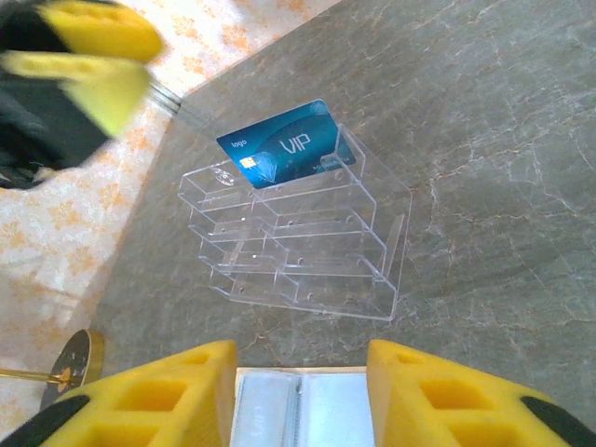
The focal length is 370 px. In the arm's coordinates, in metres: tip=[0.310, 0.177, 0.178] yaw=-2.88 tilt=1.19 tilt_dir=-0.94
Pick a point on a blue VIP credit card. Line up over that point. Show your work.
Blue VIP credit card: at (280, 149)
Spot straight below the gripper: (503, 414)
Offset right in the image ≈ -0.068 m
Offset up in the image ≈ 0.160 m
Image right, in the arm's axes = (cos(yaw), sin(yaw)) = (cos(-2.88), sin(-2.88)) = (-0.966, -0.259)
Image up, in the arm's axes = (-sin(yaw), cos(yaw)) = (0.259, -0.966)
Move = offset right * image right + offset up * image up = -0.068 * (-0.966, -0.259) + 0.160 * (0.259, -0.966) = (0.107, -0.137) m
Target = tip + move = (0.310, 0.177) + (0.107, -0.137) = (0.417, 0.040) m
Length of the move = sqrt(0.107^2 + (-0.137)^2) = 0.174 m
Lined up to begin with (within 0.02 m)? 0.174 >= 0.02, so no
